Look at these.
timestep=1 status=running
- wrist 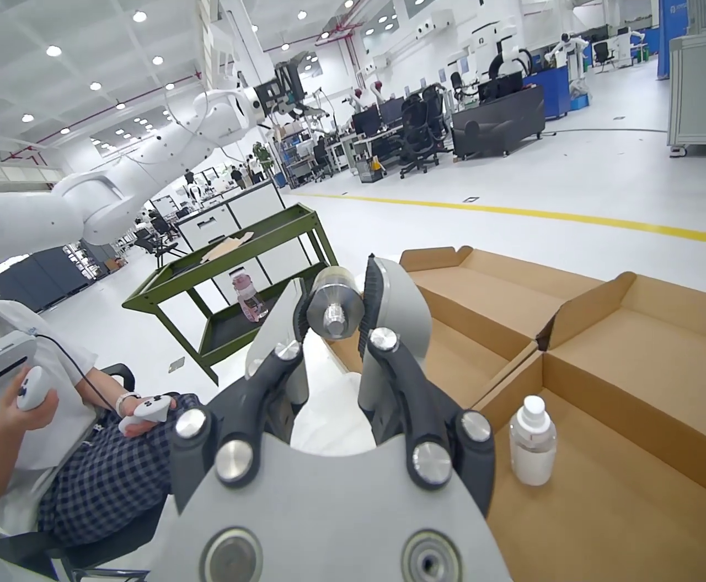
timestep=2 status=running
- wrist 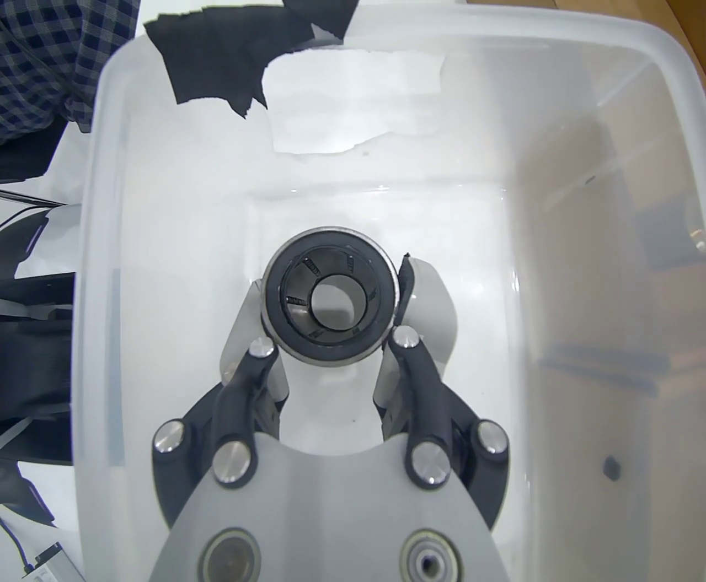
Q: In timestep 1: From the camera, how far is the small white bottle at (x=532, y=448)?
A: 0.2 m
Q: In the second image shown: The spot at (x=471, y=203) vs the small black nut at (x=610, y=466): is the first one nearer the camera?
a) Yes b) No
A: b)
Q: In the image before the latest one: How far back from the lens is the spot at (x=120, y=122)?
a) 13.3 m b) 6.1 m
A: b)
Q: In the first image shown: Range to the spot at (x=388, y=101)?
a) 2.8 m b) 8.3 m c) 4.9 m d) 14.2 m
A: c)
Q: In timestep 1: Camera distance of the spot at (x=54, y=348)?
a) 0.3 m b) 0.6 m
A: b)
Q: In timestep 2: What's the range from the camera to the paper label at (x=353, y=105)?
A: 0.1 m
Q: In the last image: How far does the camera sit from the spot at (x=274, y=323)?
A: 0.1 m
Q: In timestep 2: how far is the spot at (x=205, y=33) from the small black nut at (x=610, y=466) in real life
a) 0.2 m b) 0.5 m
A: a)
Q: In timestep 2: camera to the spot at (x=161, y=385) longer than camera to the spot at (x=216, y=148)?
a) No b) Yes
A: b)
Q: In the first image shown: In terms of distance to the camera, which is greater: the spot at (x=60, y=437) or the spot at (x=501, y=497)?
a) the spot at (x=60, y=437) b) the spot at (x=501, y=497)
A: a)
